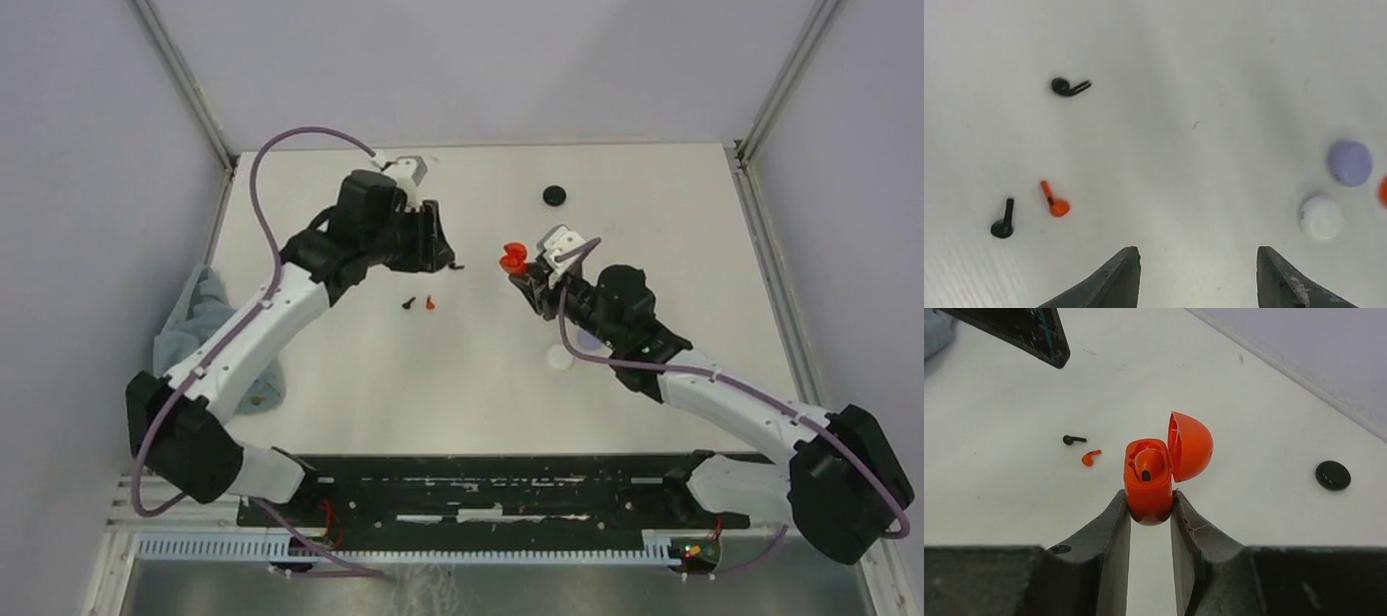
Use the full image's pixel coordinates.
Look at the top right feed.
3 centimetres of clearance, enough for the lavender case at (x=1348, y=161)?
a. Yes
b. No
b. No
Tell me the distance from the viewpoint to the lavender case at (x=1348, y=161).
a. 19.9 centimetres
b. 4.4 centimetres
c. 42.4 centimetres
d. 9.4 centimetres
c. 42.4 centimetres
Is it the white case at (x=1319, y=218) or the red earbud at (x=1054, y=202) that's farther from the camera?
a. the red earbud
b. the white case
b. the white case
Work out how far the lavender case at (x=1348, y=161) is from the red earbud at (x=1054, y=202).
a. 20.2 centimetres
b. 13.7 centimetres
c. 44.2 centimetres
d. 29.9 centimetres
d. 29.9 centimetres
